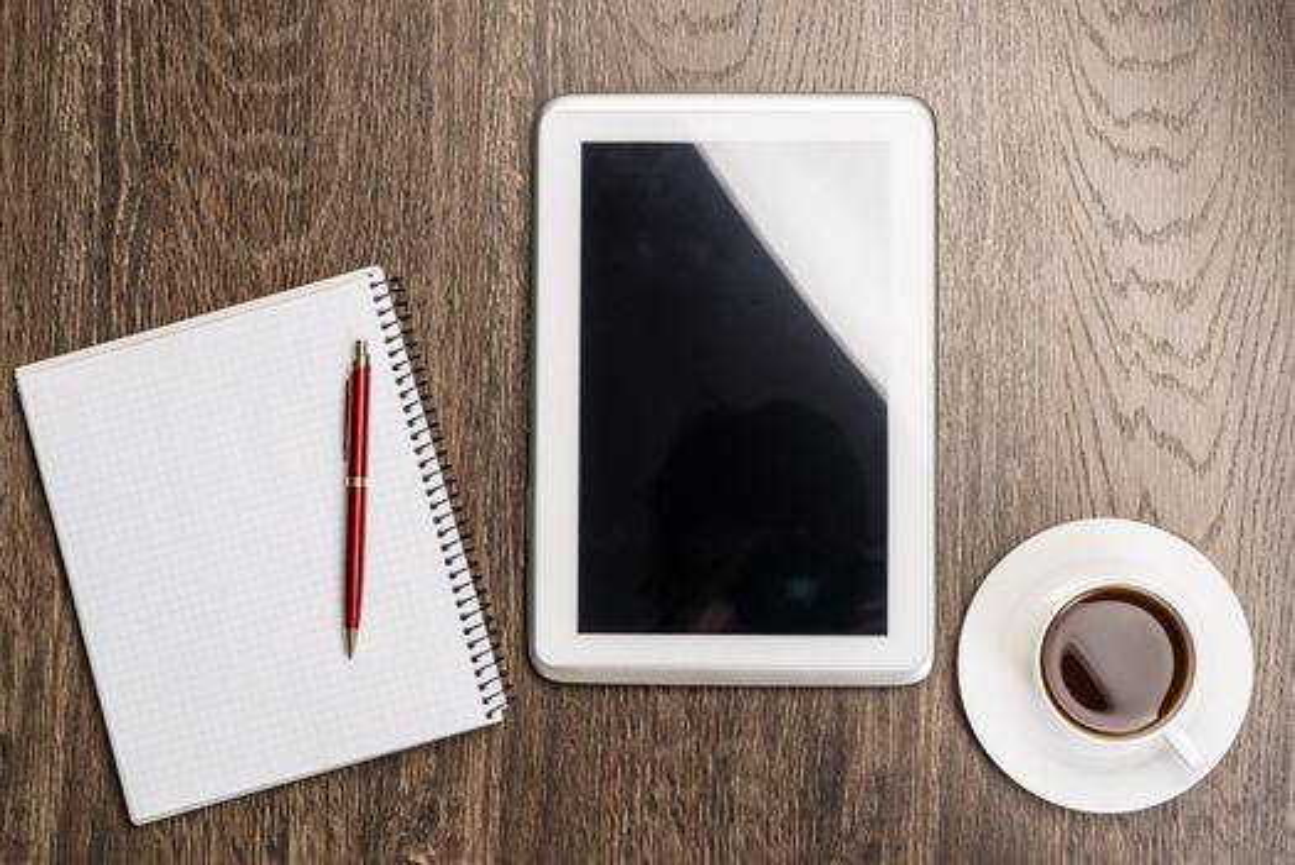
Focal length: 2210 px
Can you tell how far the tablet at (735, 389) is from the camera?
It's about 0.965 m away.
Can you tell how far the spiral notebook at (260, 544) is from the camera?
It's about 0.969 m away.
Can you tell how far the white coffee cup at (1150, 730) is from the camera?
It's about 0.928 m away.
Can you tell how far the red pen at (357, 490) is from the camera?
It's about 0.964 m away.
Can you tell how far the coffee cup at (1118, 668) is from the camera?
It's about 0.939 m away.
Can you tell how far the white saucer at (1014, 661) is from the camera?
It's about 0.953 m away.
